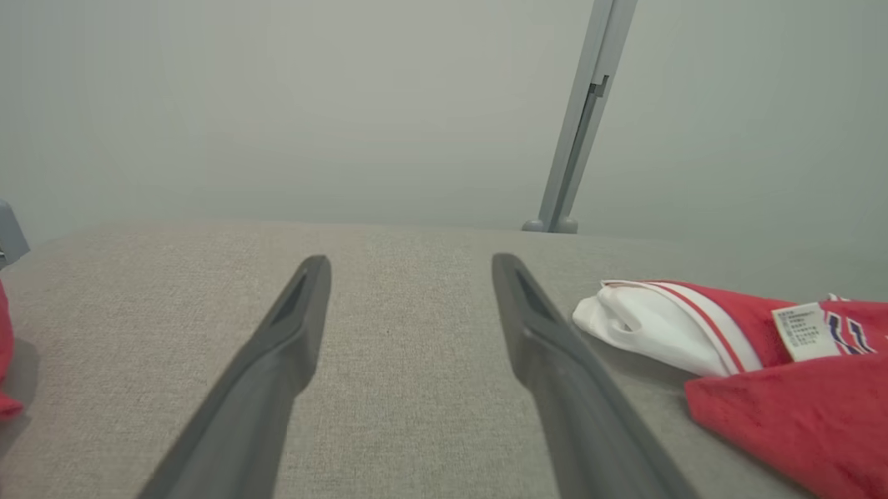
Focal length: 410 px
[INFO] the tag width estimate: 26 millimetres
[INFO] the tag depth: 230 millimetres
